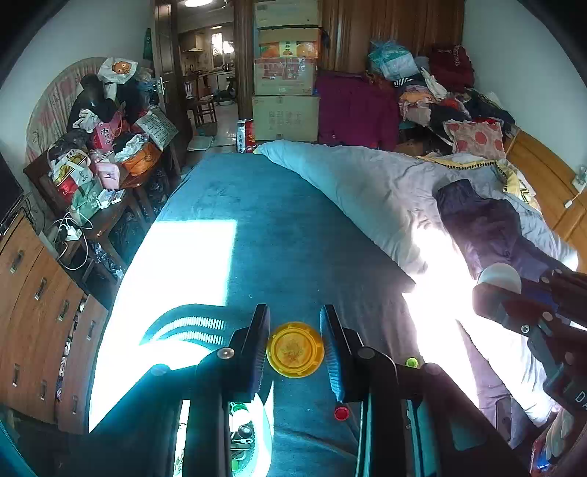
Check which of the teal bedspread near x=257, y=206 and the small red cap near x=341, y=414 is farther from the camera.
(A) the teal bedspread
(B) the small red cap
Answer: A
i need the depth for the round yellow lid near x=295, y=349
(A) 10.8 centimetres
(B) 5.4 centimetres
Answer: A
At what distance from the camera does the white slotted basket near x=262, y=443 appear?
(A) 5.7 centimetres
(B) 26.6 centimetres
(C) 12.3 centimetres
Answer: B
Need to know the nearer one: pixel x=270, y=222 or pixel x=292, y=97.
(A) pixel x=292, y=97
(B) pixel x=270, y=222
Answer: B
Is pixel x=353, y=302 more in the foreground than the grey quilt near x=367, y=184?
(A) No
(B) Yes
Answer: B
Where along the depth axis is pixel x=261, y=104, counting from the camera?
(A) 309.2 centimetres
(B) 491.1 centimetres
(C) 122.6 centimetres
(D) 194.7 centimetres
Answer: C
